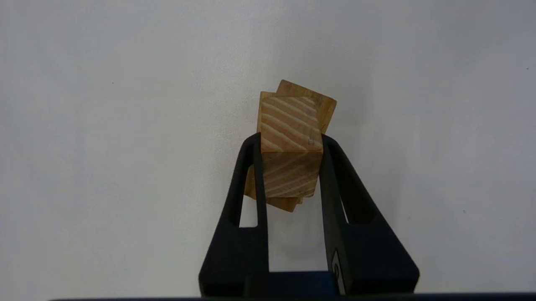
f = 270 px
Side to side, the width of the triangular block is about 2.6 cm.
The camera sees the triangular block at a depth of 11.6 cm.
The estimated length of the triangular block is 4.9 cm.
